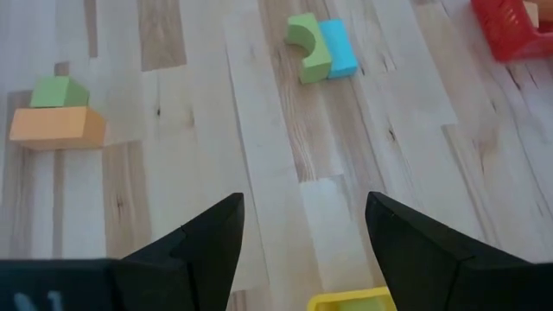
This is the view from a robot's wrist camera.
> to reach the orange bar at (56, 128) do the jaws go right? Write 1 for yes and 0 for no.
0
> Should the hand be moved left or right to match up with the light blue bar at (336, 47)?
right
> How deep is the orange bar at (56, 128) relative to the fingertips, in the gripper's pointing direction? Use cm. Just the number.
13.7
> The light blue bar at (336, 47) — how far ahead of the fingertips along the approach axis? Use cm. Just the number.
21.4
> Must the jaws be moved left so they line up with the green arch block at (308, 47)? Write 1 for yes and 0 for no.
0
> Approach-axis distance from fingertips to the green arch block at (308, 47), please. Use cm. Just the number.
22.3
